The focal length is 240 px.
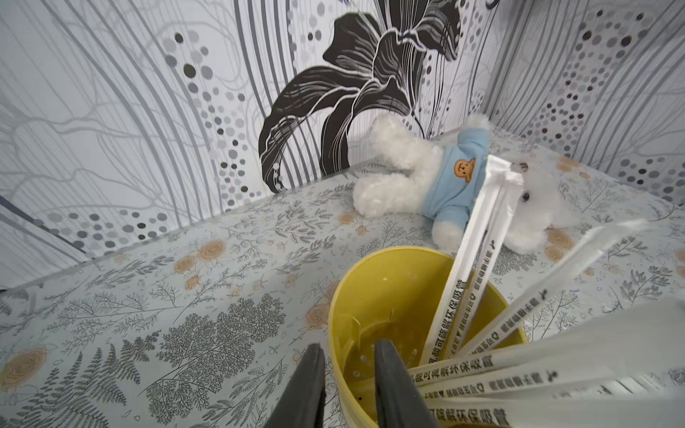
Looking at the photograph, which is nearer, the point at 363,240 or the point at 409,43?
the point at 363,240

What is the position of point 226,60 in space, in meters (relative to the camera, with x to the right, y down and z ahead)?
(-0.174, -0.211, 0.349)

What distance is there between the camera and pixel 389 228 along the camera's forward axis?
0.412m

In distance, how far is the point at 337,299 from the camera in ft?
0.527

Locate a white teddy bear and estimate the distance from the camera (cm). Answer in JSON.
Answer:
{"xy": [444, 178], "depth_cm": 37.6}

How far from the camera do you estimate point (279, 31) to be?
0.365m

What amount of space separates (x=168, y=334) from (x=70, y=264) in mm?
236

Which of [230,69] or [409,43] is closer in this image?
[230,69]

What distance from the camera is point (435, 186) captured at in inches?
14.99

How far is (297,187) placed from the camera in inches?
20.52

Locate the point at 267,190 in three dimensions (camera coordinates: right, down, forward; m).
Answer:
(-0.162, -0.047, 0.496)

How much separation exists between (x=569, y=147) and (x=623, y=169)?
0.363ft

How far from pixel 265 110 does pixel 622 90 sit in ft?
2.385

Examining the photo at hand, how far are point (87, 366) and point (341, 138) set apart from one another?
493mm

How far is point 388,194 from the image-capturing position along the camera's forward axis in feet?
1.263

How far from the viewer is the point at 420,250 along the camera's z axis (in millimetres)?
183

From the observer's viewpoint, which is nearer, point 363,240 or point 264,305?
point 264,305

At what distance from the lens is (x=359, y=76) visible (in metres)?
0.473
